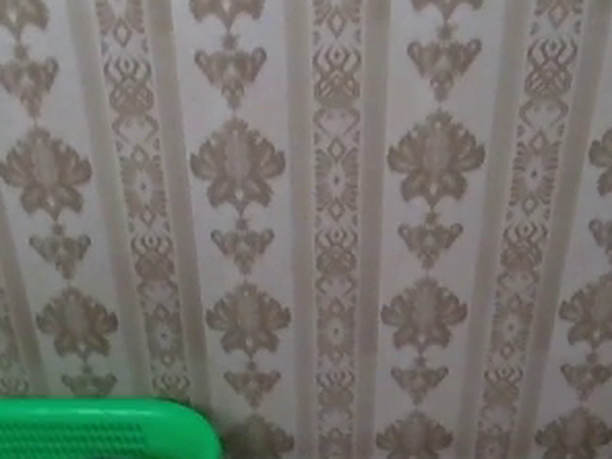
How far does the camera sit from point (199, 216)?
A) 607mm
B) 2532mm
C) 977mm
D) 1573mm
A)
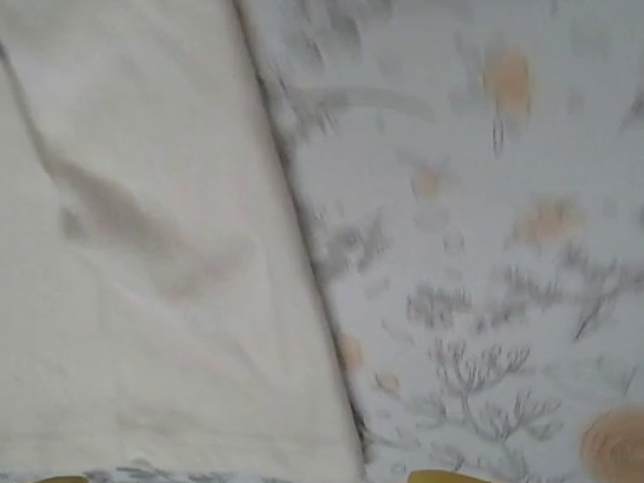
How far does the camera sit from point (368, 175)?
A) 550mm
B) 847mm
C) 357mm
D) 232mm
D)
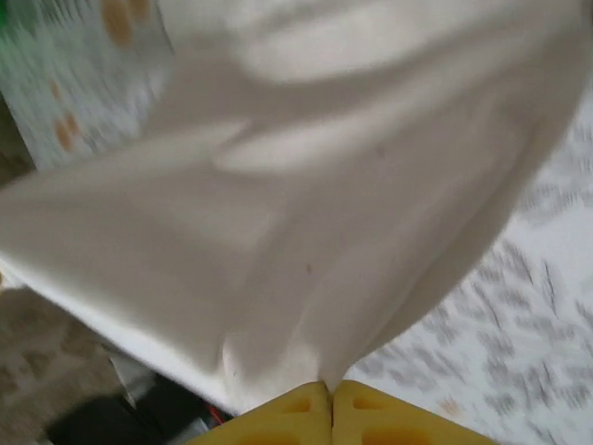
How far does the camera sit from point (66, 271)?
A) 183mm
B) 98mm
A)
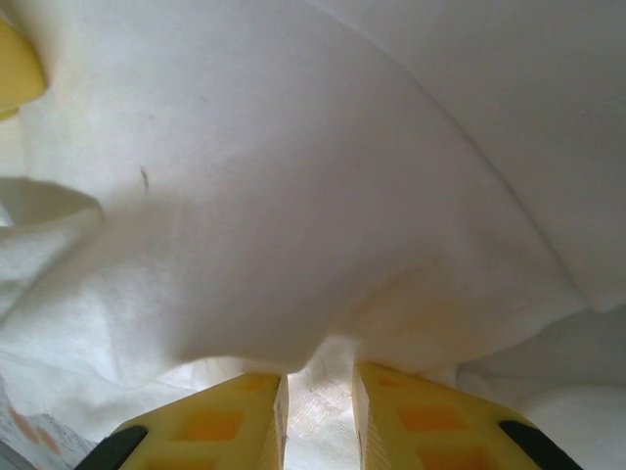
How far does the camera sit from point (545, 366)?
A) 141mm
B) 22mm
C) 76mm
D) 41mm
C)
